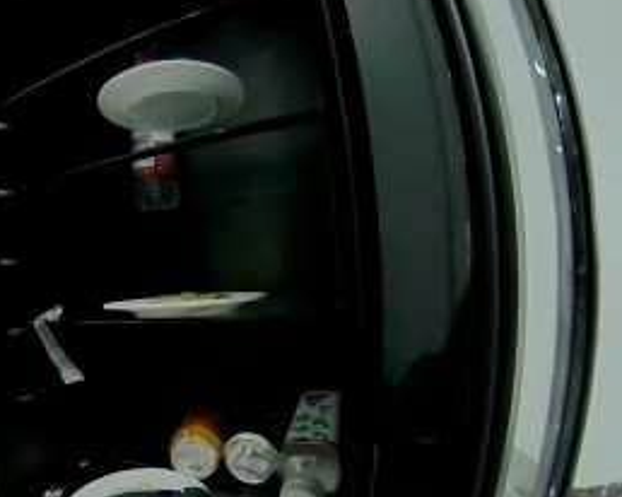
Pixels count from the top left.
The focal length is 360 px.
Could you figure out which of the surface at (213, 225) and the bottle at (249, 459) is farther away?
the surface at (213, 225)
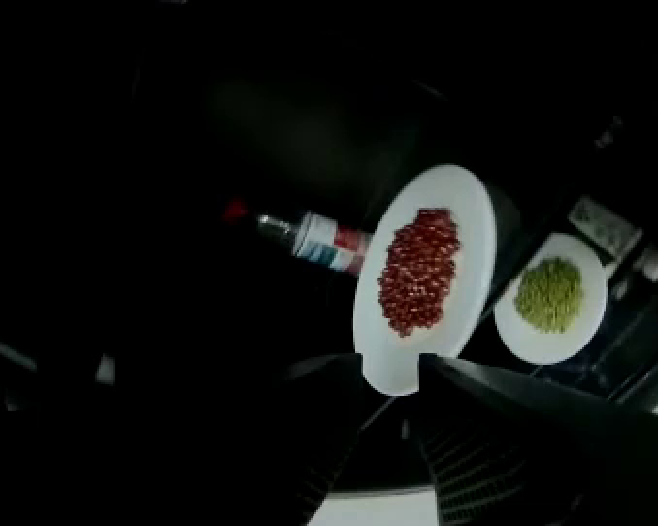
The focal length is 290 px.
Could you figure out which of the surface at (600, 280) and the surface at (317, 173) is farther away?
the surface at (317, 173)
